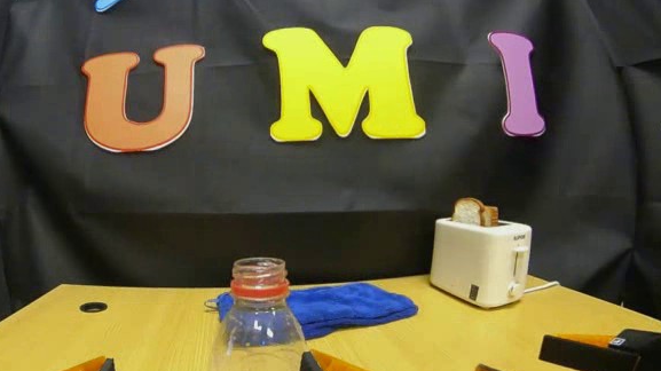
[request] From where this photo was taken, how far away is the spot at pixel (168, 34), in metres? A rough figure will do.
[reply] Approx. 0.73 metres.
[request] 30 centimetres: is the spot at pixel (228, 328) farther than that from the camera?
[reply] No.
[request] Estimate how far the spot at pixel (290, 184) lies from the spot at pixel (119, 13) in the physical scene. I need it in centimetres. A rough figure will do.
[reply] Approx. 65 centimetres.
